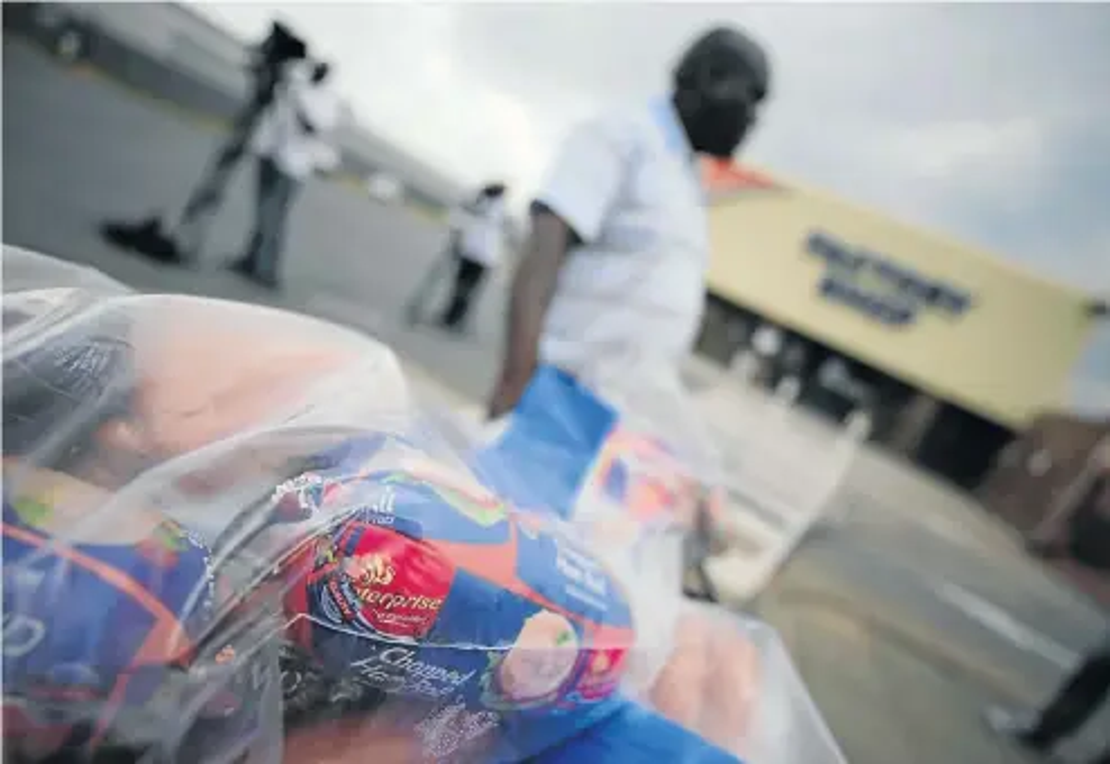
the person in background at pixel (628, 225) range from camera:
1.5 metres
